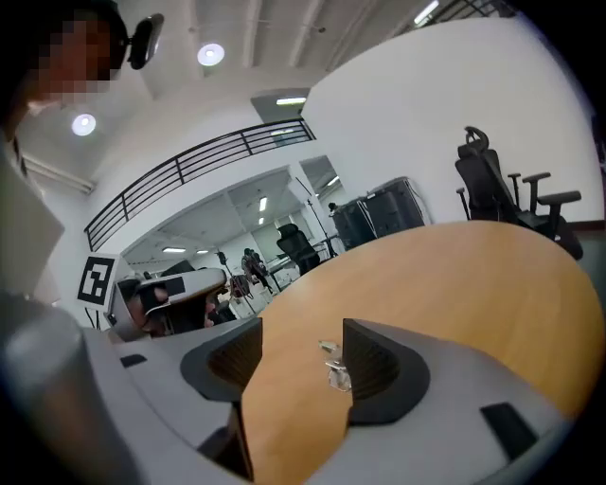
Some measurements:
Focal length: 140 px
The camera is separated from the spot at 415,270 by 1.2 feet.
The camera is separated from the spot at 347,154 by 8.2 feet.
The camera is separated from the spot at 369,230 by 7.6 feet.
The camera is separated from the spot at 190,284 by 0.4 feet.
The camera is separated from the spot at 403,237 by 2.1 feet.
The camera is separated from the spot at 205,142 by 7.7 feet.
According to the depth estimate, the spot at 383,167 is 6.6 feet from the camera.
